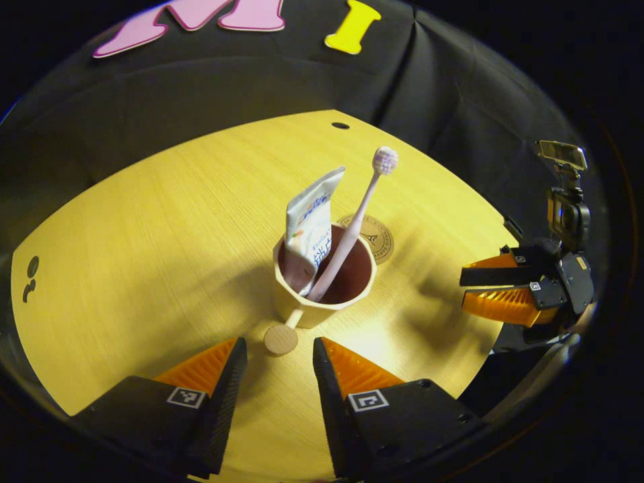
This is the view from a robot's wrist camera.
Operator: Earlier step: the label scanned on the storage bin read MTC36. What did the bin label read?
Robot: The bin label read MTC36.
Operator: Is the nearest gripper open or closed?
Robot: It's open.
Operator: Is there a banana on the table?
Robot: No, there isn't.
Operator: Would the spot at pixel (281, 339) be more than 9 cm from the camera in this shot?
Robot: Yes.
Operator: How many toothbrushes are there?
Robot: There is one toothbrush.
